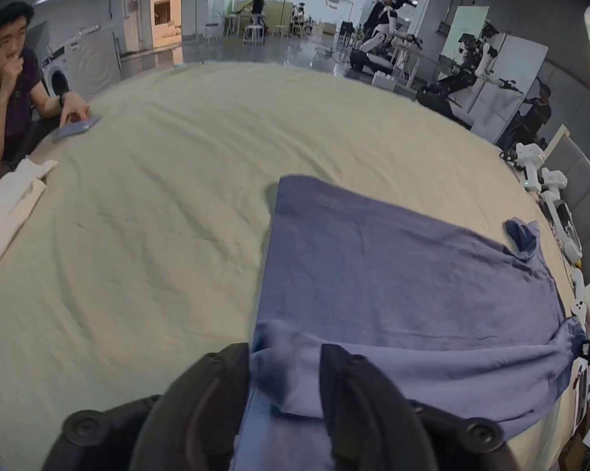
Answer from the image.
[INFO] the point at <233, 166> depth value: 10.6 inches
[INFO] depth margin the point at <295, 126> over the point at <343, 175>: 2.5 inches
[INFO] further back: the point at <478, 249> or the point at <215, 362>: the point at <478, 249>
